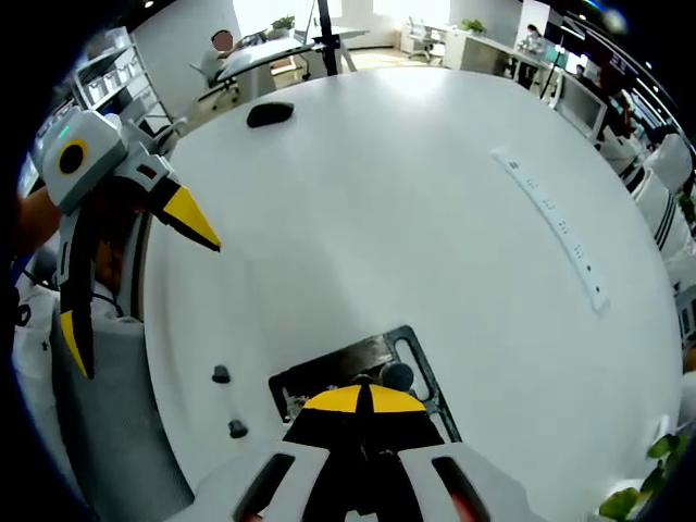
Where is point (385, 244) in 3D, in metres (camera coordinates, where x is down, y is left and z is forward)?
(-0.035, -0.027, 0.232)

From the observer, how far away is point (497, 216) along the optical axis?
24.2 cm

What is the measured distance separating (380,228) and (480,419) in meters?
0.217

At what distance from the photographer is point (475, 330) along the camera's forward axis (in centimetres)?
19.6

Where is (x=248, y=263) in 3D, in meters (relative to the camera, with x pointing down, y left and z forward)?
(-0.017, 0.120, 0.231)

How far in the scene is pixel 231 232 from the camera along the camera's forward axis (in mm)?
248

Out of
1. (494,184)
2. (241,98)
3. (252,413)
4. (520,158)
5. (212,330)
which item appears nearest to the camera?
(252,413)

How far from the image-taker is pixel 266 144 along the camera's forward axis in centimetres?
31.4

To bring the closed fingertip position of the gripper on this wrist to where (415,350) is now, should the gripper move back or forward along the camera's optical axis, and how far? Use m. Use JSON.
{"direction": "forward", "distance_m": 0.064}

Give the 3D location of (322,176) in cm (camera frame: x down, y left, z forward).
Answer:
(-13.1, 4.7, 27.3)

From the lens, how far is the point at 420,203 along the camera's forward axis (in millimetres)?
250

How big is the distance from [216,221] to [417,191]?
259 mm

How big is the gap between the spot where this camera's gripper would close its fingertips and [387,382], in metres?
0.013

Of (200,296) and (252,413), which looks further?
(200,296)

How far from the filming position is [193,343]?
19.9 cm

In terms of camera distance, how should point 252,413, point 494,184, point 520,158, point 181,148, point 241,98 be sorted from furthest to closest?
1. point 241,98
2. point 181,148
3. point 520,158
4. point 494,184
5. point 252,413

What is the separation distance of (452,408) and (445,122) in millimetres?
428

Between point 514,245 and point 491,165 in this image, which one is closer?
point 514,245

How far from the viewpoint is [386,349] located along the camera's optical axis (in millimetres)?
153

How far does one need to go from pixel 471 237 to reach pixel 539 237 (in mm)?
112

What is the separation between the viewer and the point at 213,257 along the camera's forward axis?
0.778ft

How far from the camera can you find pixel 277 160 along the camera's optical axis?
0.962 ft

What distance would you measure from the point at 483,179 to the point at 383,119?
0.197m

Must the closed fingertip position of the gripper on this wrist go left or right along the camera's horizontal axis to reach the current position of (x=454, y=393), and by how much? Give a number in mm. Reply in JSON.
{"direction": "right", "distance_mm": 81}

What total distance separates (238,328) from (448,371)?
20.3 cm

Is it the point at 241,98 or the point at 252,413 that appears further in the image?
the point at 241,98

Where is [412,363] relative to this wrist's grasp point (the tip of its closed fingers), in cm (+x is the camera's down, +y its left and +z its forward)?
(1.2, -4.2, 6.2)
